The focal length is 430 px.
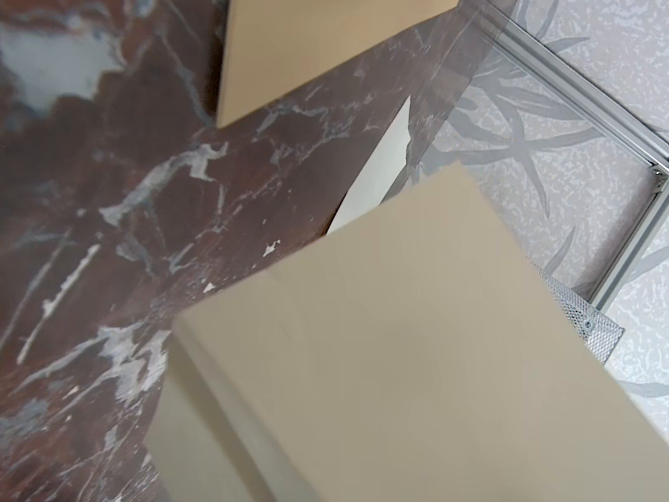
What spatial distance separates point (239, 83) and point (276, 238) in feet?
0.39

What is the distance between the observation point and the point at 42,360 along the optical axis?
0.12 metres

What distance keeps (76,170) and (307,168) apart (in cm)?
12.8

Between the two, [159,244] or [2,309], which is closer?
[2,309]

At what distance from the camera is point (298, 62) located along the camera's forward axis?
14.6 cm

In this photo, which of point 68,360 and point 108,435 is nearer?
point 68,360

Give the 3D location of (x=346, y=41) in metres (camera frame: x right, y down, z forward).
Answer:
(0.006, -0.072, 0.168)

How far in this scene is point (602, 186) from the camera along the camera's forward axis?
0.66 metres

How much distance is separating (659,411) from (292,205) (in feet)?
2.50

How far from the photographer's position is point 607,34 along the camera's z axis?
1.806ft

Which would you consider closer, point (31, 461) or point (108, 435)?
point (31, 461)

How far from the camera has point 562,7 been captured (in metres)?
0.57

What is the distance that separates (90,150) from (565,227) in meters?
0.72

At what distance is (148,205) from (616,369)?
2.537ft

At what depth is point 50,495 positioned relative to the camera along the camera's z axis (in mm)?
174

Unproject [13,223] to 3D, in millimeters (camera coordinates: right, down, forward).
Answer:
(-57, -4, 92)

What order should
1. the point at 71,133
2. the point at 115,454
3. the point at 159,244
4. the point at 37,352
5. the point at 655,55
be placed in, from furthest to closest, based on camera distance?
the point at 655,55 → the point at 115,454 → the point at 159,244 → the point at 37,352 → the point at 71,133

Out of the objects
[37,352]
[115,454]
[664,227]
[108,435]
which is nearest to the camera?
[37,352]

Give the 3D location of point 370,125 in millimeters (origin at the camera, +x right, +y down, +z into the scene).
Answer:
(25, -72, 272)

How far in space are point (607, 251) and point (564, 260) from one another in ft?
0.24

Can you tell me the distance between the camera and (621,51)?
555 millimetres

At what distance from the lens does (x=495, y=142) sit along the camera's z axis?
0.70 meters

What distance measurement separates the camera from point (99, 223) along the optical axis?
112 millimetres
